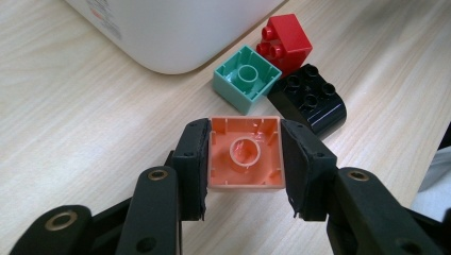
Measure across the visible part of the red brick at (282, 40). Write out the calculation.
True span ≈ 3.4 cm
Edge pixels: (267, 25), (303, 61)
Span in pixels = √((303 − 267)² + (61 − 25)²) = 51 px
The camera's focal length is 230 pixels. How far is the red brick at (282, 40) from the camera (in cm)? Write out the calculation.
Depth = focal length × true span ÷ span in pixels = 230 × 3.4 ÷ 51 = 15.3 cm
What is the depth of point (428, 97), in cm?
18.4
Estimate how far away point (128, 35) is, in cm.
12.5
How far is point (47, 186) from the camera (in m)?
0.128
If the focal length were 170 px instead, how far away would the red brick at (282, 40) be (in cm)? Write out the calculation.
Depth = focal length × true span ÷ span in pixels = 170 × 3.4 ÷ 51 = 11.3 cm
